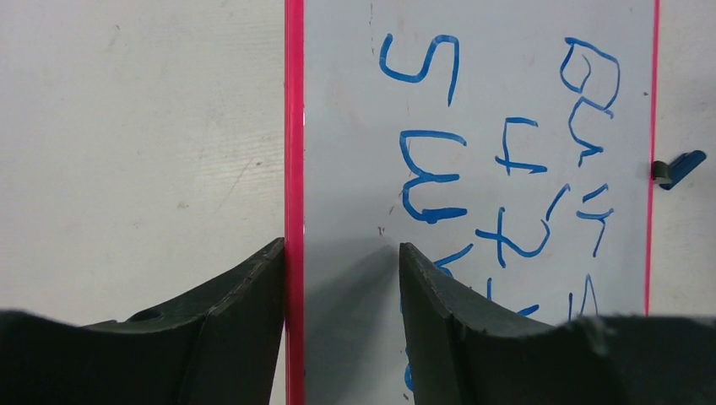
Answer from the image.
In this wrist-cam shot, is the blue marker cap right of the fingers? Yep
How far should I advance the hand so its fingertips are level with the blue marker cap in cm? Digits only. 14.4
